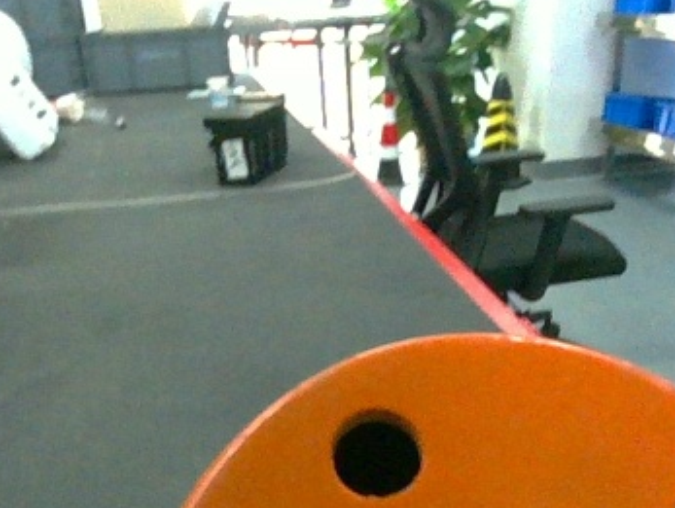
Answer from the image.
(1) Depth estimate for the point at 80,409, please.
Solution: Roughly 28.9 in from the viewpoint.
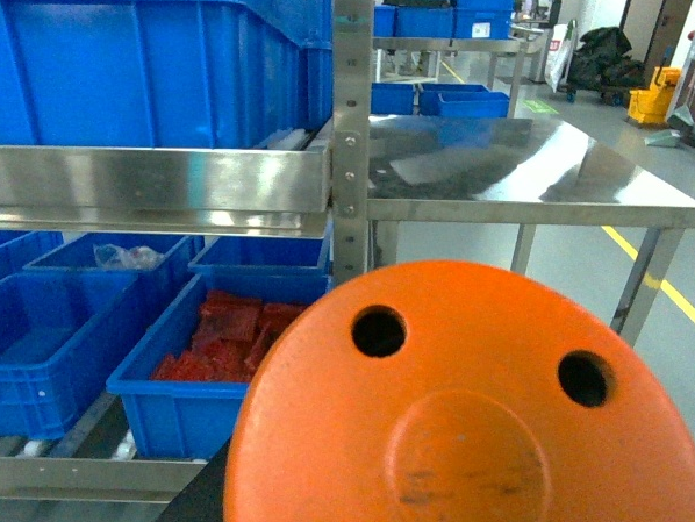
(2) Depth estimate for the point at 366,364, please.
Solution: Roughly 3.1 in from the viewpoint.
